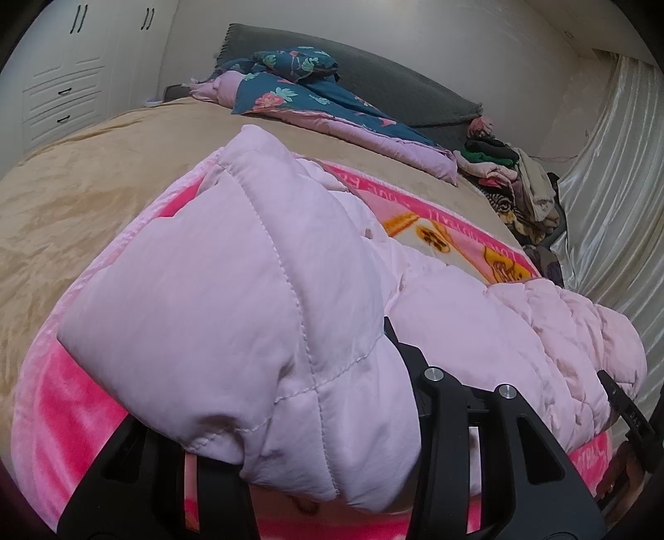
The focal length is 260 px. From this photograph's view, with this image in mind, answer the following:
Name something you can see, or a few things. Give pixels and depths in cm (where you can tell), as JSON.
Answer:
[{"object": "tan-covered bed", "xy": [83, 200]}, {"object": "pale pink quilted puffer jacket", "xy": [249, 291], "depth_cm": 5.4}]

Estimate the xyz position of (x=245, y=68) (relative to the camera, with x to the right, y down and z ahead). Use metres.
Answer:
(-0.506, -1.151, 1.107)

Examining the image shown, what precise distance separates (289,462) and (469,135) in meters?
2.249

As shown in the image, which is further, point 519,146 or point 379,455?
point 519,146

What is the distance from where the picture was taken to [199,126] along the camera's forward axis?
729 millimetres

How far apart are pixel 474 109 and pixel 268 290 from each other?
2324 millimetres

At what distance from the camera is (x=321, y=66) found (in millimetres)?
1059

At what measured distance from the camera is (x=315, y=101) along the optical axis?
3.447 feet

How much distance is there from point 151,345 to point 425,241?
54.6cm

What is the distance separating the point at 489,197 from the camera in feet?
4.747

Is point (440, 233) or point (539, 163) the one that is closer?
point (440, 233)

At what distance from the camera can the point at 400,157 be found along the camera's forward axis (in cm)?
113.0

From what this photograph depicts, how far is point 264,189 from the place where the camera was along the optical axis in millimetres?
64

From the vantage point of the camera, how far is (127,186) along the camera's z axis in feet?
1.156

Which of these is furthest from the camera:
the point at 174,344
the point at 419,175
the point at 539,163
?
the point at 539,163

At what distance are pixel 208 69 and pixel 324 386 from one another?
2534 millimetres

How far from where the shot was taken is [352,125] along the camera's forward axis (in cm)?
107.5

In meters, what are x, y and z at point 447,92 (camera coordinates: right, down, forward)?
(0.953, -1.410, 1.583)
